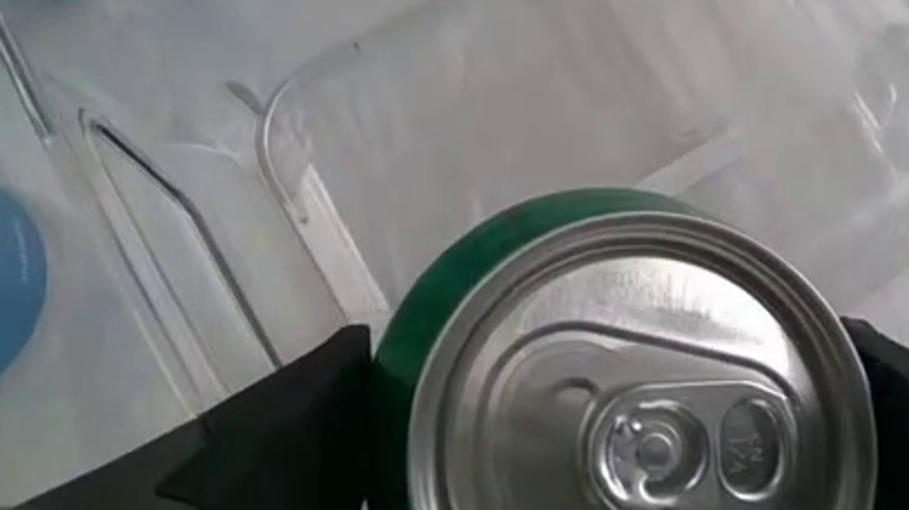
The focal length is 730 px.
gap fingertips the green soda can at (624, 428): 1.3 inches
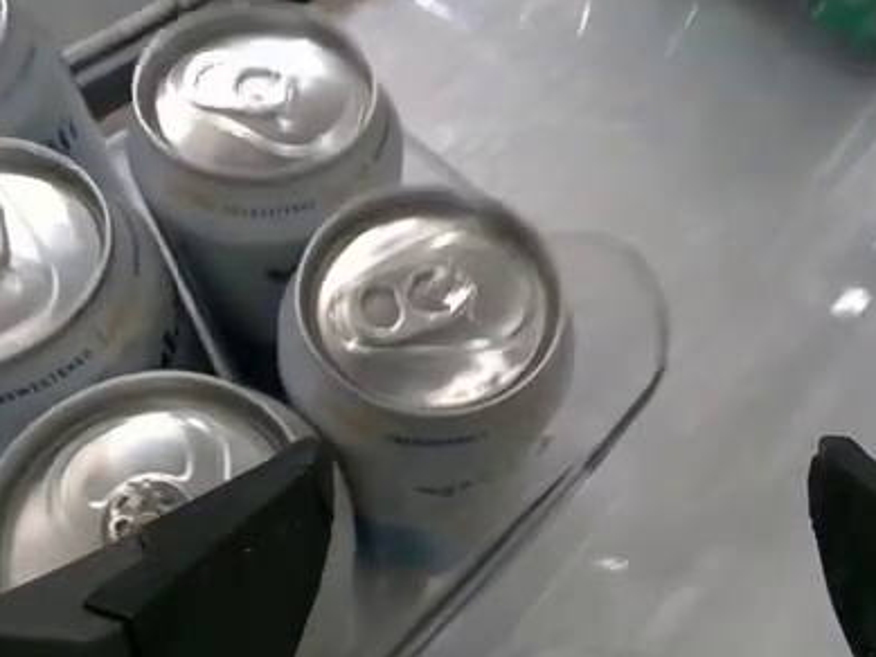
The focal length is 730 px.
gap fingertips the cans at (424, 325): 2.1 inches
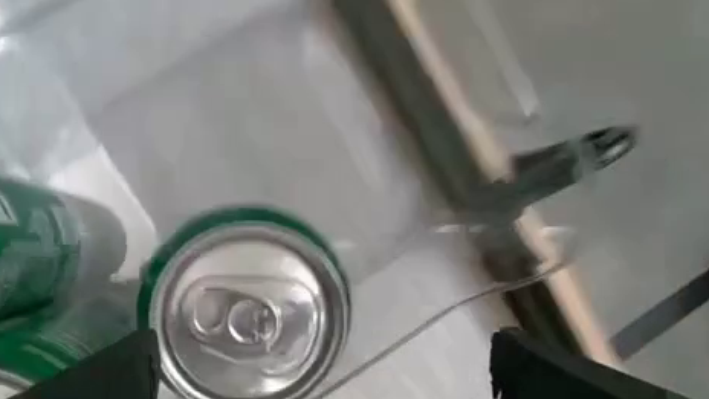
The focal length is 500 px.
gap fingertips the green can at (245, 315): 1.4 inches
